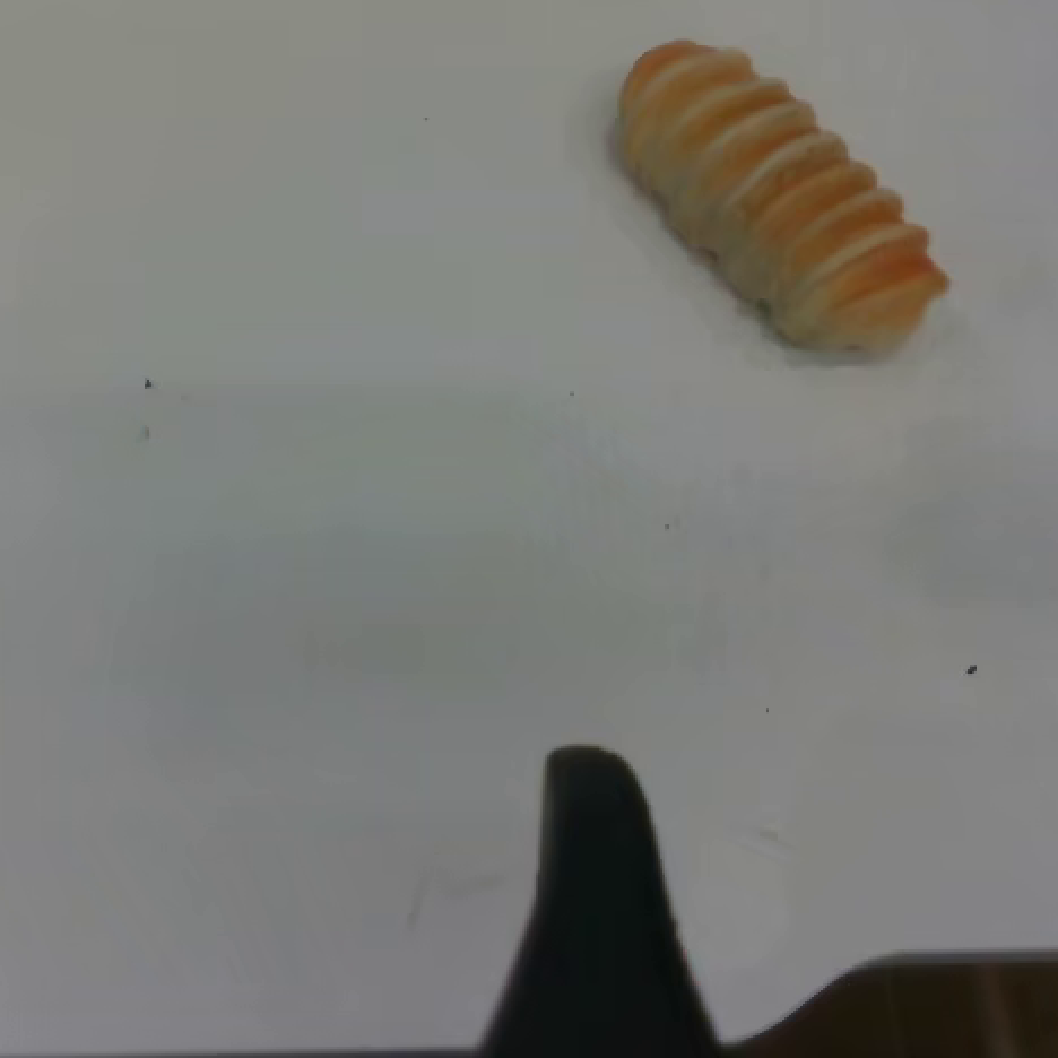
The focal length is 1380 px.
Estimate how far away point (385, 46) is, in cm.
58.0
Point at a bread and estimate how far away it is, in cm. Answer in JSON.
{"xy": [760, 188], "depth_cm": 49.5}
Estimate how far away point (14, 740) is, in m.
0.434
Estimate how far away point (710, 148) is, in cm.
50.6
